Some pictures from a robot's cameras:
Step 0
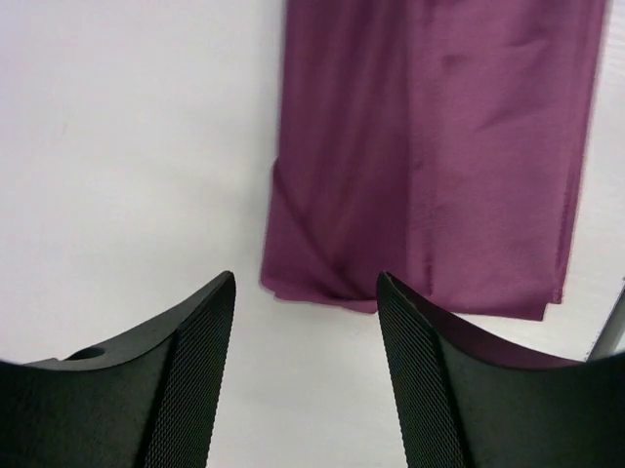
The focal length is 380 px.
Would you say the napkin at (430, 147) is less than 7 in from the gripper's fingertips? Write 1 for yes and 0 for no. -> 1
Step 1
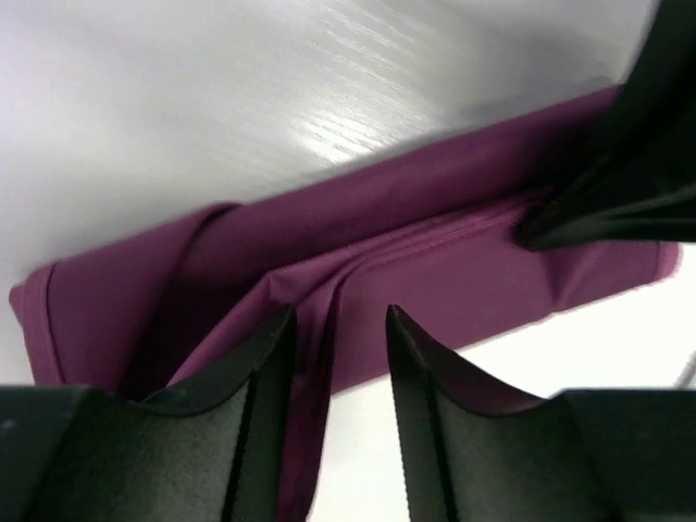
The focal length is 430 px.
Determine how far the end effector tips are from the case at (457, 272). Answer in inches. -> 2
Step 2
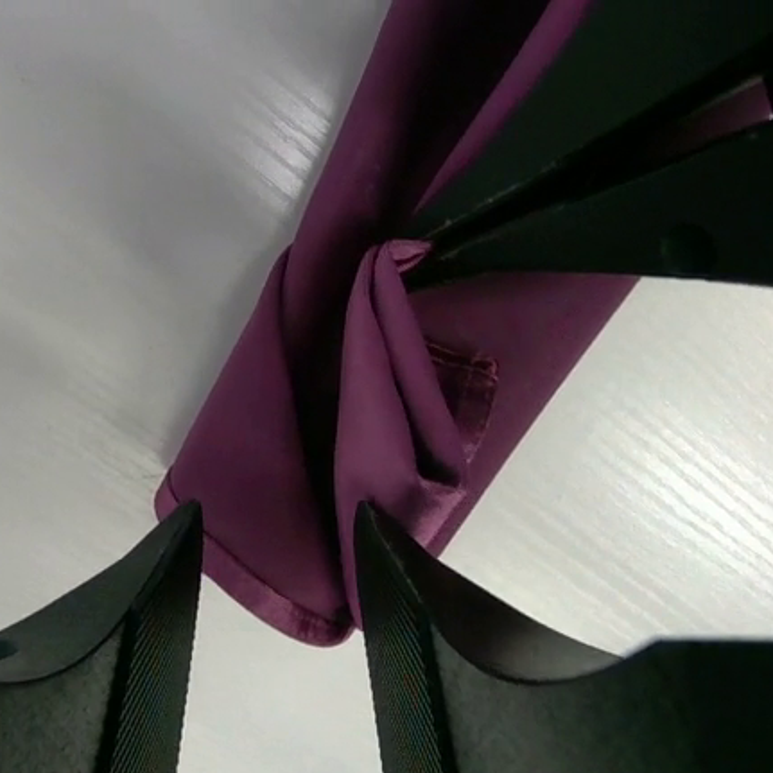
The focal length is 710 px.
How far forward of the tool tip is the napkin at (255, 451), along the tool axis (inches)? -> 1
